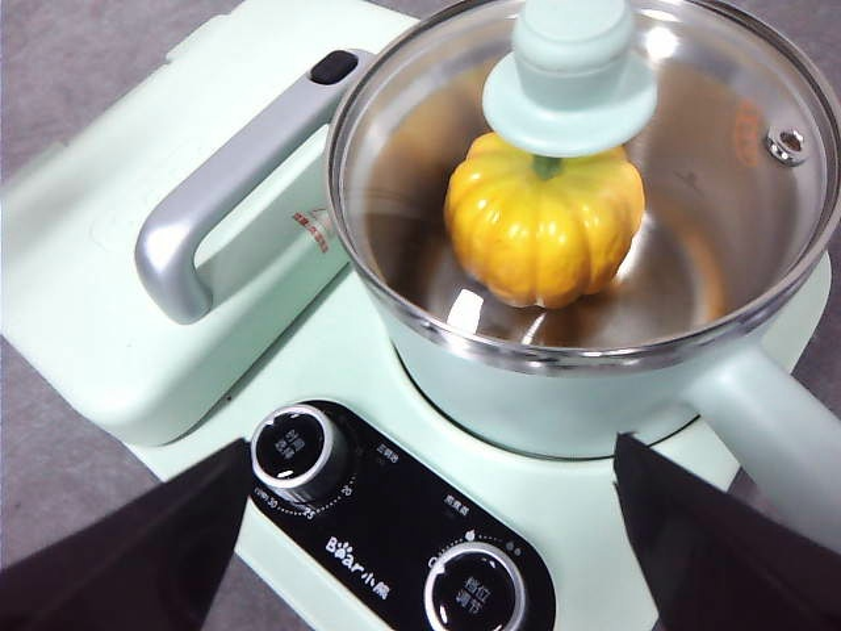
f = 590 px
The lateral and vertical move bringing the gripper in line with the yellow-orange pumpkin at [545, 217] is 1.7in to the right and 1.0in up.
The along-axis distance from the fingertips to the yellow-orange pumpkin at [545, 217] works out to 4.6in.
